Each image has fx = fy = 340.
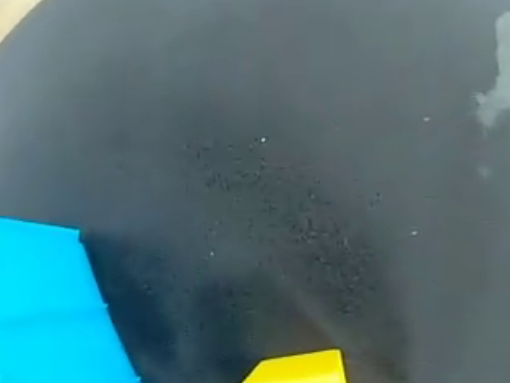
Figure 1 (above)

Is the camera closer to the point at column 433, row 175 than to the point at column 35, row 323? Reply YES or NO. NO
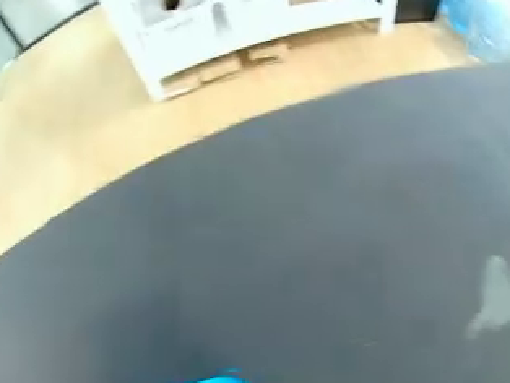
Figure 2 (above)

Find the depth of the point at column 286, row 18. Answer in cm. 136.0
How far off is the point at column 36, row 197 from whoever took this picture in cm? 136.8
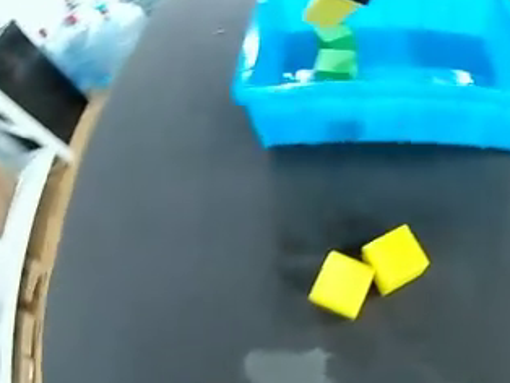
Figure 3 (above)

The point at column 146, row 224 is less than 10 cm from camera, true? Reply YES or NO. NO
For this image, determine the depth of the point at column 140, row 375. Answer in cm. 23.1
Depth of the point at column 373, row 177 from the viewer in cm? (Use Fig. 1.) 12.1
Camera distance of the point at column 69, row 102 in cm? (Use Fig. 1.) 17.0
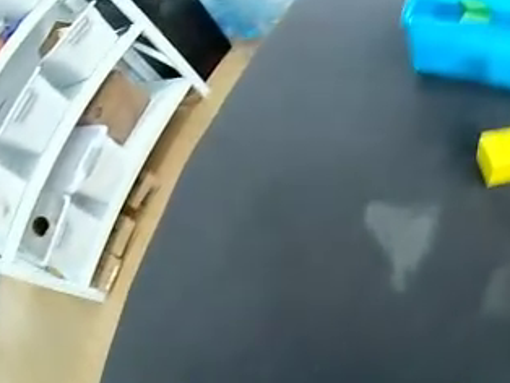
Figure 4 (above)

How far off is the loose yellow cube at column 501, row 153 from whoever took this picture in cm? 21.0
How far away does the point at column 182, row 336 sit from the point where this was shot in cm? 29.9
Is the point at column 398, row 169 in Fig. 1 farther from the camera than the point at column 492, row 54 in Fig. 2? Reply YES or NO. NO
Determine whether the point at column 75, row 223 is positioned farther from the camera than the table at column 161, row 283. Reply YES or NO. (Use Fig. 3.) YES
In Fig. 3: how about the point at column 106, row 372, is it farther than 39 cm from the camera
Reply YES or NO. NO
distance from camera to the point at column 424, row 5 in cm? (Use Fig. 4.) 29.6
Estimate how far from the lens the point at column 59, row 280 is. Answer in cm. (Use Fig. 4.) 123.6
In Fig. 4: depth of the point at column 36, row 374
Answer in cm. 147.9
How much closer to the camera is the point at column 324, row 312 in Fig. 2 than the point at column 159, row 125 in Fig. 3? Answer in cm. 9.7
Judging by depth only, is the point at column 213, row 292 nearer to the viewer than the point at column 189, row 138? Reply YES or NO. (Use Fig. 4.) YES
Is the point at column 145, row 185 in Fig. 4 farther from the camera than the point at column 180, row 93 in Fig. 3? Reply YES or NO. YES
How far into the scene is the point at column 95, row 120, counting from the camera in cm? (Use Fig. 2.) 151.0
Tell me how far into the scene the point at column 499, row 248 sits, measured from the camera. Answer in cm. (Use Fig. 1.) 10.3
